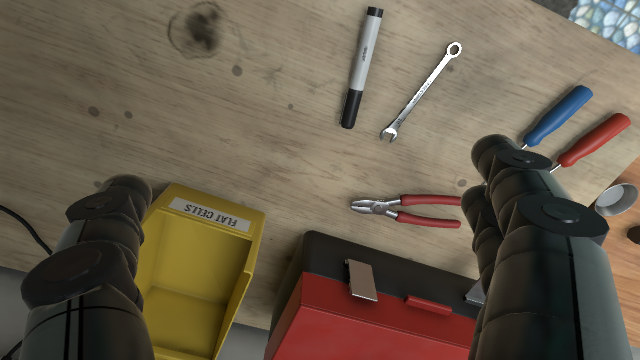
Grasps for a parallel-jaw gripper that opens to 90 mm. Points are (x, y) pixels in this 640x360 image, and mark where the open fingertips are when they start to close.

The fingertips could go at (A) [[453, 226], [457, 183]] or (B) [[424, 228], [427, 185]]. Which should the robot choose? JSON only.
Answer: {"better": "B", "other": "off_balance"}

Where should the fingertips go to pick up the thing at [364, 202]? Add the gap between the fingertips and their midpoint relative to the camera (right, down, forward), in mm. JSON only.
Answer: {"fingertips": [[401, 224], [415, 186]], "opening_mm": 69, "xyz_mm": [132, 39, 454]}

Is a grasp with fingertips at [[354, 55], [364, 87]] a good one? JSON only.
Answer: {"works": false, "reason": "too_narrow"}

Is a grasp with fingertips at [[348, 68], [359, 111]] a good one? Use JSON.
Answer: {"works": false, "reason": "slips"}

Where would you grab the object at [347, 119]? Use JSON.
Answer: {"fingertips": [[343, 68], [375, 75]]}

